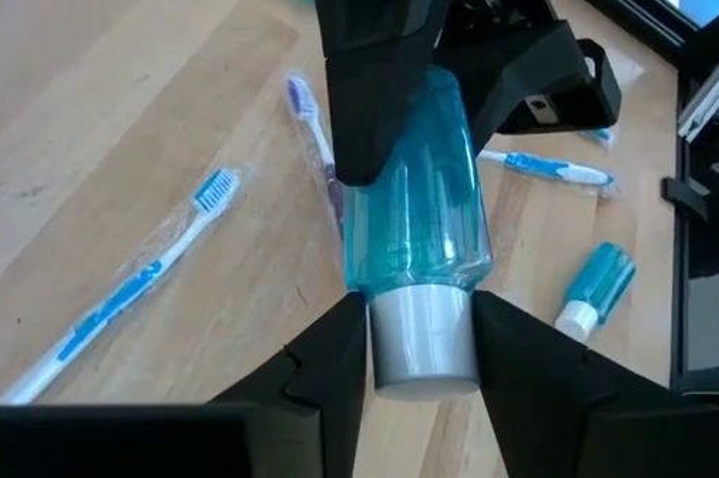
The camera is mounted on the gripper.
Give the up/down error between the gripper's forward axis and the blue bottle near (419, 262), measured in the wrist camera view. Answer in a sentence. Seen from the wrist camera, the blue bottle near (419, 262) sits off the gripper axis vertically, at 0.5 inches up.
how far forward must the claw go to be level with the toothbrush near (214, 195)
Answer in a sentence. Depth-wise, along the approach, the toothbrush near (214, 195) lies in front of the fingers by 5.9 inches.
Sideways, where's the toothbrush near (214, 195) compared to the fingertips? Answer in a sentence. Centering the tool tip on the toothbrush near (214, 195) calls for a sideways translation of 3.9 inches left.
